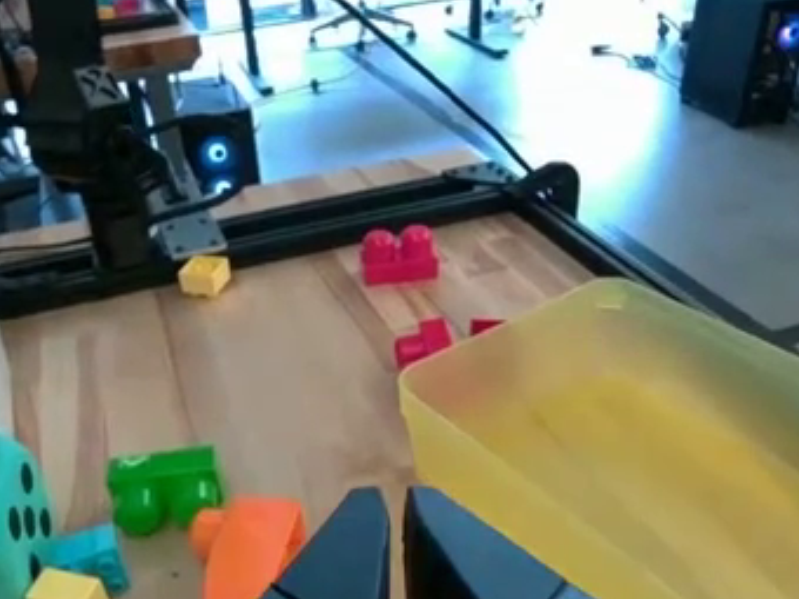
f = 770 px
Q1. I'm curious how wide the green block near (x=163, y=485) is. Answer in millimeters.
A1. 36

Q2. What's the distance to the yellow tray from the camera position? Answer in millimeters.
A2. 415

Q3. Before I go further, how long is the green block near (x=163, y=485)? Answer in millimeters.
A3. 60

Q4. Can you measure the green block near (x=163, y=485) to the yellow tray near (x=774, y=513)? Answer in millimeters.
A4. 337

Q5. Can you tell how far the green block near (x=163, y=485) is from the camera? Answer in millimeters.
A5. 431

